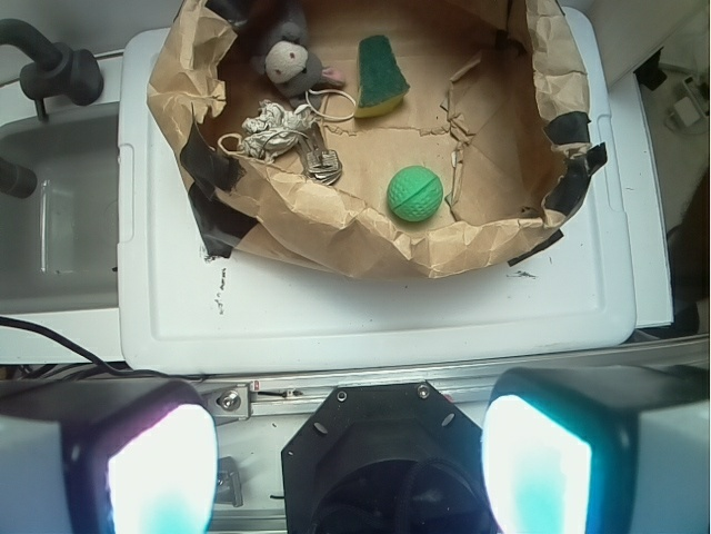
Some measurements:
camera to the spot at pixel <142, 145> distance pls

0.302 m

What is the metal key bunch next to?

The keys are next to a crumpled whitish bundle.

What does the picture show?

A robot gripper's camera looks down at a few small items in an open container with crumpled sides, set on a white surface beside a grey sink.

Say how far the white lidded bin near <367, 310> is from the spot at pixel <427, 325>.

0.048 m

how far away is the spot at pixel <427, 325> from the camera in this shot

0.282 m

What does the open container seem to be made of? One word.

Paper

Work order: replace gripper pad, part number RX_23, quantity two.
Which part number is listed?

Part number RX_23

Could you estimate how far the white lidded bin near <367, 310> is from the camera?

0.285 m

